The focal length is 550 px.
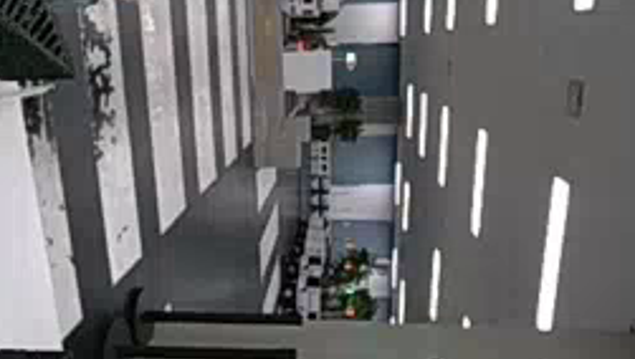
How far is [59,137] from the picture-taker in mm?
2067

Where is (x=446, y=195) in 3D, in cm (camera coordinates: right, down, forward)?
(193.5, 26.4, 857.4)

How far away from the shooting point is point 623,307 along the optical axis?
3.237 metres

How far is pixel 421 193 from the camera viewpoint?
10764mm

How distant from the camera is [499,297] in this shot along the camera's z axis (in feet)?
18.587

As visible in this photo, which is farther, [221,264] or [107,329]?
[221,264]

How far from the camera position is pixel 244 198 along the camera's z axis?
5976 millimetres

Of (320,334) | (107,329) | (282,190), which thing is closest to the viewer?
(107,329)

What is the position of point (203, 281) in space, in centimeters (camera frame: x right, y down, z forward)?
(-90.4, 81.1, 423.6)

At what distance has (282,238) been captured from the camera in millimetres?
9720

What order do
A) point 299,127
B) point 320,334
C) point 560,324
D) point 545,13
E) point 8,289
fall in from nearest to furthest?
1. point 8,289
2. point 320,334
3. point 560,324
4. point 545,13
5. point 299,127

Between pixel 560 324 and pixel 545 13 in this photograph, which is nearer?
pixel 560 324

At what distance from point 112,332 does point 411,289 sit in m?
9.887

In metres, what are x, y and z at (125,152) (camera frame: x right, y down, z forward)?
(-0.982, -0.136, 2.731)

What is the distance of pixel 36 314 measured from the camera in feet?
1.980

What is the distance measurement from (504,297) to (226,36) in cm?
366.0

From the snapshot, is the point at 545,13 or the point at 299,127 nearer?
the point at 545,13

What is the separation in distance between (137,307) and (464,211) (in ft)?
17.464

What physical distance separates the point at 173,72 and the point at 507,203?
3.542 meters

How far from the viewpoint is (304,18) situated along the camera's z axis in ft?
32.128

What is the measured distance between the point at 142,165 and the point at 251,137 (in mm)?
3521

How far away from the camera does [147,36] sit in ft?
10.044

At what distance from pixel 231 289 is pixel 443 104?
506.1cm
